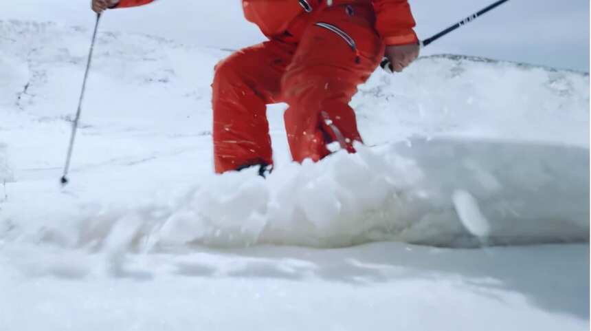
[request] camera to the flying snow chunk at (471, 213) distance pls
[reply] 2.61 m
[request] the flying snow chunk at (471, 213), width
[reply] 0.08 m
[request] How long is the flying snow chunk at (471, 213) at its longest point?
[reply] 0.20 m
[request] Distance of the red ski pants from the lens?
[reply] 3.30 m
